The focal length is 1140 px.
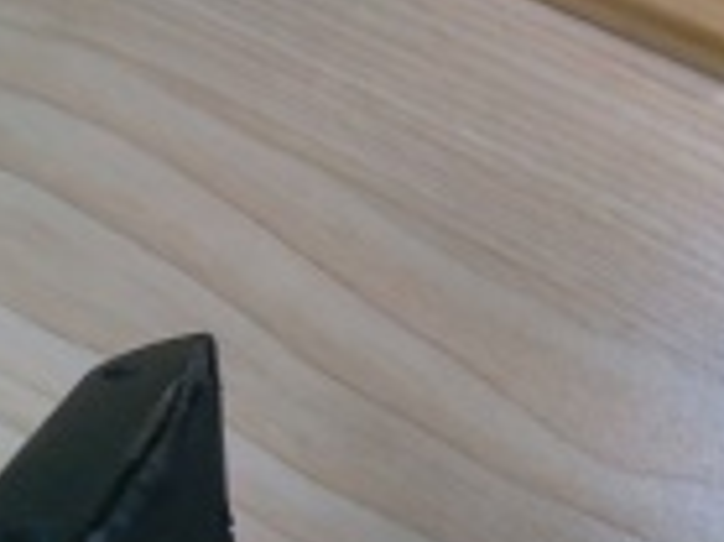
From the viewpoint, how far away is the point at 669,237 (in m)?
0.17

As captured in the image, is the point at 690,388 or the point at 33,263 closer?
the point at 690,388

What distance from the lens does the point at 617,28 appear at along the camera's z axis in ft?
0.60

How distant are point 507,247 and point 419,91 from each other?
3.2 cm

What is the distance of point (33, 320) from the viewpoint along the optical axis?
0.17 m

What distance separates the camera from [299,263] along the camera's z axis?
6.73 inches

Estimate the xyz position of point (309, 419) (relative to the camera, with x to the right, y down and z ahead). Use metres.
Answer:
(-0.007, 0.021, 0.158)

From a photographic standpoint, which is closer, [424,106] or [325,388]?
[325,388]

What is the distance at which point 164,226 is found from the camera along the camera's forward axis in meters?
0.18

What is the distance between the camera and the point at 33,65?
19.6cm

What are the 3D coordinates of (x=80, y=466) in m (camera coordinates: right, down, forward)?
(-0.019, 0.013, 0.077)

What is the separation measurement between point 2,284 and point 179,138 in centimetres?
3.5

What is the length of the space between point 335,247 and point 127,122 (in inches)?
1.67

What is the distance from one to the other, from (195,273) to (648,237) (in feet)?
0.22

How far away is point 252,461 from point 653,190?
0.07 meters

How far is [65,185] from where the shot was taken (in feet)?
0.60

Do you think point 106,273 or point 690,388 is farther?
point 106,273

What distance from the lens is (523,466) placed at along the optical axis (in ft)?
0.50

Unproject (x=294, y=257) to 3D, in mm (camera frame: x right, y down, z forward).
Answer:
(-10, -2, 171)

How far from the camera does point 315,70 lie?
0.19 meters

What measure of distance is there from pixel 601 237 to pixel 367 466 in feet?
0.16
